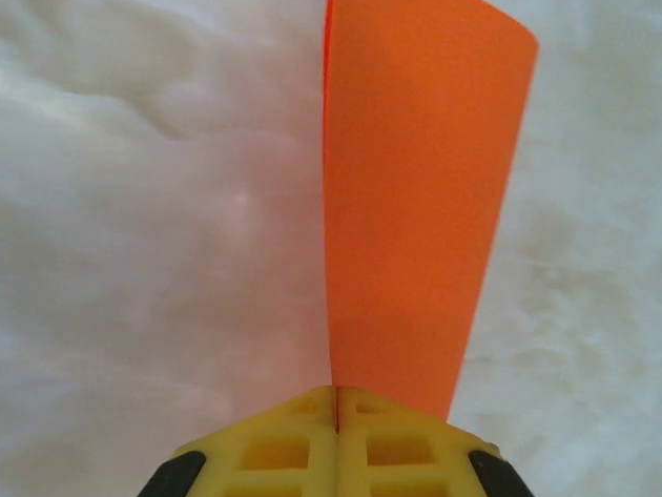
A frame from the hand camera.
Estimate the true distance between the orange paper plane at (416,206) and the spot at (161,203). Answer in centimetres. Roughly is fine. 8 cm.
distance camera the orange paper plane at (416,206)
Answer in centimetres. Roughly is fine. 13 cm.
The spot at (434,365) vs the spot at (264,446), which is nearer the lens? The spot at (264,446).
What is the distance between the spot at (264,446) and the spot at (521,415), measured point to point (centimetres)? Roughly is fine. 14 cm.
